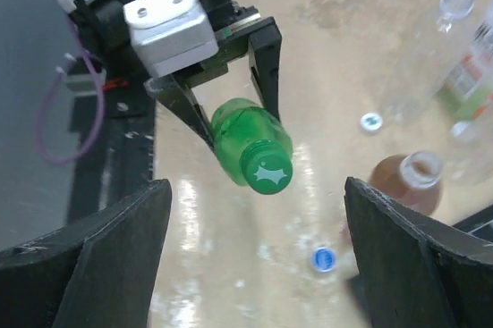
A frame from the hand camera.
> If the robot picked up the green bottle, which horizontal direction would it need to carry it to reach the white cap at x=371, y=121?
A. right
B. left
A
> Ignoring left and right, is the round blue plastic cap at x=323, y=259 up or down from the white cap at x=371, y=121 in the picture?
A. up
B. down
B
> in terms of distance from the camera, is the round blue plastic cap at x=323, y=259 farther or closer than the green bottle?
A. closer
B. farther
B
> Relative to where the green bottle is, is the white cap at x=371, y=121 closer to the lens or farther from it?
A. farther
B. closer
A
> If someone slid the round blue plastic cap at x=323, y=259 over to the green bottle, would it travel up or down in the frame?
A. up
B. down
A
> Move the round blue plastic cap at x=323, y=259, not the camera: which way, horizontally, gets it centred in the image?
A. right
B. left
B
